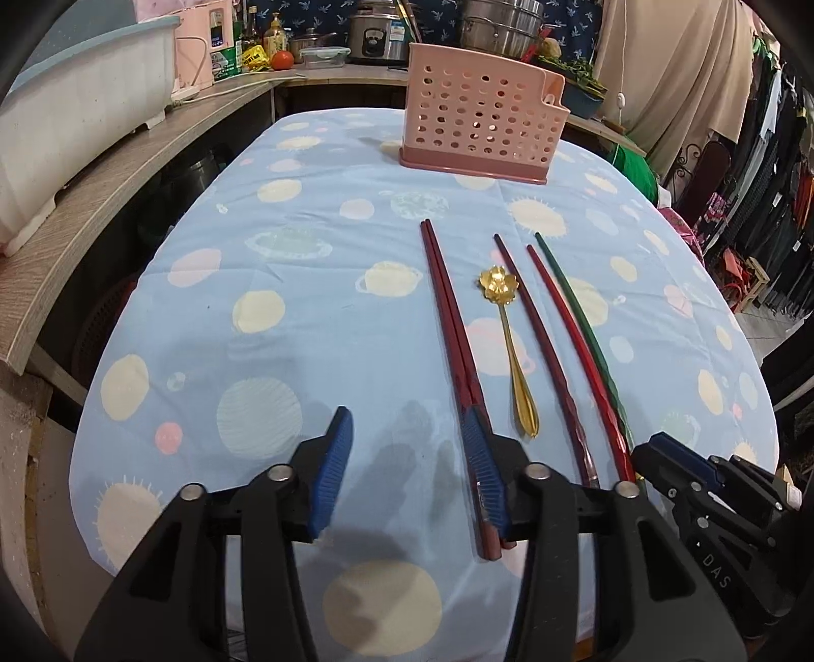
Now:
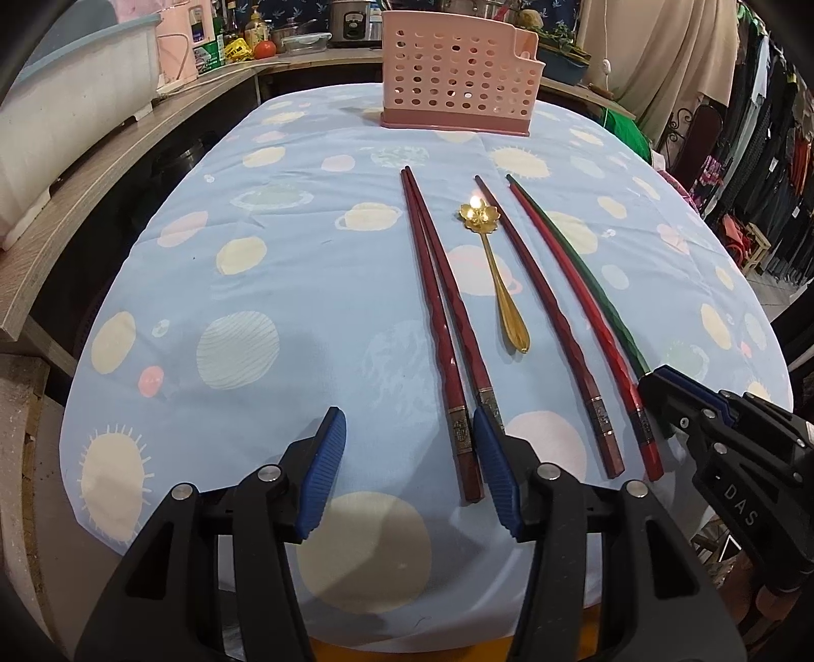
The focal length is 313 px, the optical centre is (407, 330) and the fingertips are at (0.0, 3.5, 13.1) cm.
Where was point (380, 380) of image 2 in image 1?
[401, 458]
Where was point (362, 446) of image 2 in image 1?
[381, 515]
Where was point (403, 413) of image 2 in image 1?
[422, 490]
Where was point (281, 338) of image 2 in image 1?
[303, 411]
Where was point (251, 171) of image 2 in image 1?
[266, 207]
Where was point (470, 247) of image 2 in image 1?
[488, 320]
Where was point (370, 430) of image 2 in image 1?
[389, 502]
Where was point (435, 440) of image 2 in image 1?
[452, 514]
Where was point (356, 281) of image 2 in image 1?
[378, 354]
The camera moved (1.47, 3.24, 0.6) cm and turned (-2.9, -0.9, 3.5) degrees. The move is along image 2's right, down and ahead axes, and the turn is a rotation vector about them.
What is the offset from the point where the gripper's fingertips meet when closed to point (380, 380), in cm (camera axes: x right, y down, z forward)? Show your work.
Same point in image 1: (401, 458)
Lens distortion: too large to triangulate
Estimated depth ≈ 13.7 cm
Right of the camera = (x - centre x) × depth / focal length = (380 - 407) × 13.7 / 313 = -1.2 cm
Down from the camera = (y - centre y) × depth / focal length = (380 - 330) × 13.7 / 313 = 2.2 cm
Offset = (right, down, depth) - fingertips = (-1.2, 2.2, 13.7) - (0.0, 3.5, 13.1) = (-1.2, -1.3, 0.6) cm
Is that point where the fingertips would close? maybe
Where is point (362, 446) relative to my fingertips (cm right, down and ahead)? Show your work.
Same point in image 1: (381, 515)
Lens distortion: too large to triangulate
Estimated depth ≈ 12.0 cm
Right of the camera ≈ -1.8 cm
Down from the camera ≈ 4.7 cm
Offset = (right, down, depth) - fingertips = (-1.8, 4.7, 12.0) - (0.0, 3.5, 13.1) = (-1.8, 1.2, -1.1) cm
Is that point where the fingertips would close? yes
